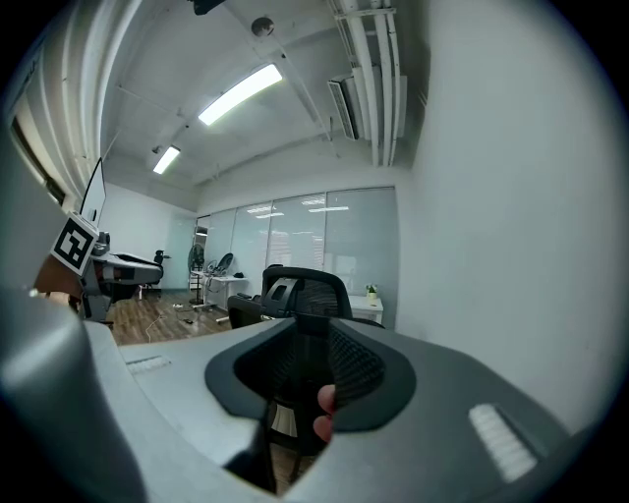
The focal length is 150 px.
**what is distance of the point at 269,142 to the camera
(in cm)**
241.0 centimeters

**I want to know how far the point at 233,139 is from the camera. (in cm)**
231.8 centimeters

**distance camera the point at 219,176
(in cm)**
367.5 centimeters

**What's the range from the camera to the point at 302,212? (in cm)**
246.6 centimeters

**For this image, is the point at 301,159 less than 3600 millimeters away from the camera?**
yes

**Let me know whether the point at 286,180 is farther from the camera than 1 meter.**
yes

